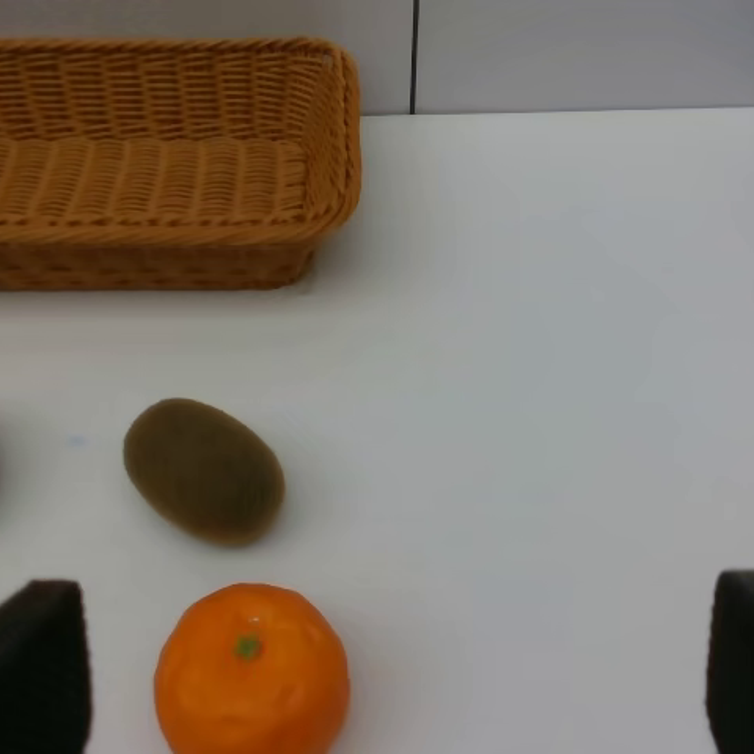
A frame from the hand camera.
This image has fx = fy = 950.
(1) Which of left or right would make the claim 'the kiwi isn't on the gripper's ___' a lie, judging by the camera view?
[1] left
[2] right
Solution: [1]
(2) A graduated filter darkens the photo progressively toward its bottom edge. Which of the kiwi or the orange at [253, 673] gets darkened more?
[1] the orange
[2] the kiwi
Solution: [1]
